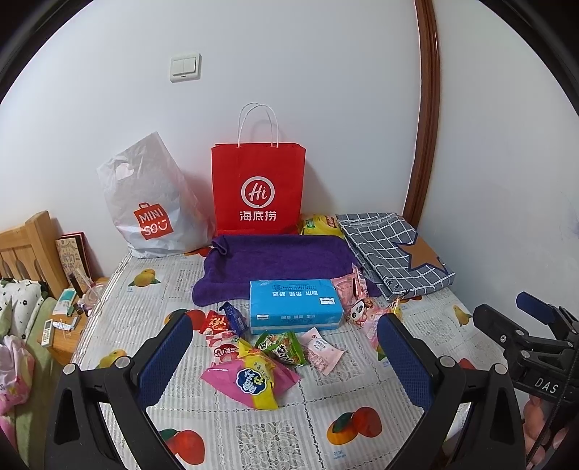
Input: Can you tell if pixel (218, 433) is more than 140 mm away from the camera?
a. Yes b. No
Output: a.
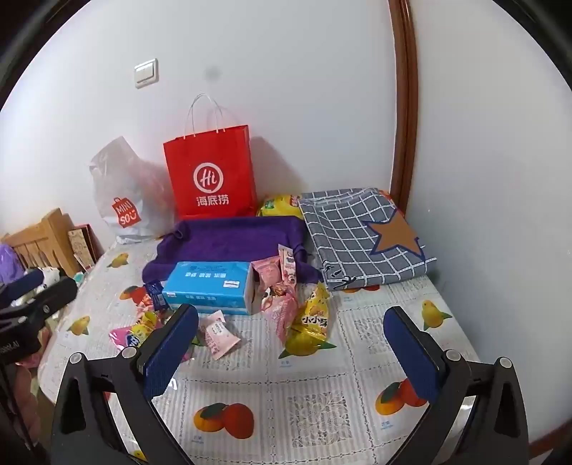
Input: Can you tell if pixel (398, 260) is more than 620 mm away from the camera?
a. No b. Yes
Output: a.
